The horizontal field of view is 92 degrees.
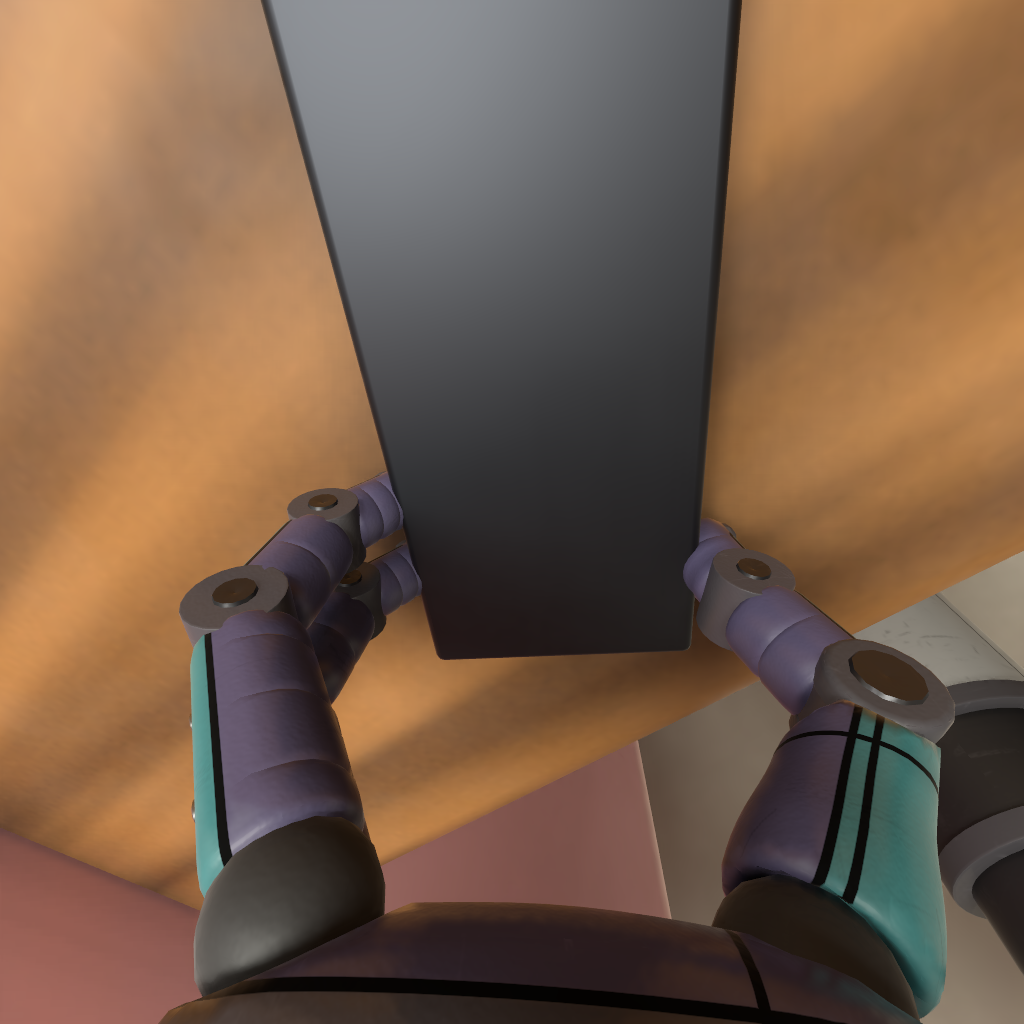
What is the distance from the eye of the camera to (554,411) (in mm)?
74

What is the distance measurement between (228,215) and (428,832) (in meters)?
0.171

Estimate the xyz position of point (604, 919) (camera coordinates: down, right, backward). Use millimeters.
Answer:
(27, 6, -33)

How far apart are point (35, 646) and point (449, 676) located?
0.343ft

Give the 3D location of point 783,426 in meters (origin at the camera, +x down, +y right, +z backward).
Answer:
(-0.015, 0.047, -0.086)

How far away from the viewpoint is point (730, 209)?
0.070 meters

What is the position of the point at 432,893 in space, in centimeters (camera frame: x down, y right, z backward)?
(21.1, -4.4, -27.2)

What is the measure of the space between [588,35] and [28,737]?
0.689 feet

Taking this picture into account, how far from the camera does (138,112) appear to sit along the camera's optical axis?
68 mm

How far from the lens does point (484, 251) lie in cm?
6.4

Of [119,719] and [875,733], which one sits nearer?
[875,733]

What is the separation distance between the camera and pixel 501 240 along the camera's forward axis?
63 millimetres

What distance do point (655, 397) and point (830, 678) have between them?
42 millimetres

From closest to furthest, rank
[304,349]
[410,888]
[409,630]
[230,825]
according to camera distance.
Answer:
1. [230,825]
2. [304,349]
3. [409,630]
4. [410,888]

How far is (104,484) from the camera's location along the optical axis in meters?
0.099

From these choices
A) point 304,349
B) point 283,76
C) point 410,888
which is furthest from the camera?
point 410,888

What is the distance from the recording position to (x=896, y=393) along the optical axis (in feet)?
0.268

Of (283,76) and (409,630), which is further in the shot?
(409,630)

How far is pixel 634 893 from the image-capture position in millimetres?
398

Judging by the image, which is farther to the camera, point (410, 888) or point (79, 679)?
point (410, 888)

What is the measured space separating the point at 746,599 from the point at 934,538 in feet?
0.172

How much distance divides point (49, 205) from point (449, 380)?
66 mm

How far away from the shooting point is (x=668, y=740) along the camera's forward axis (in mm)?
1075
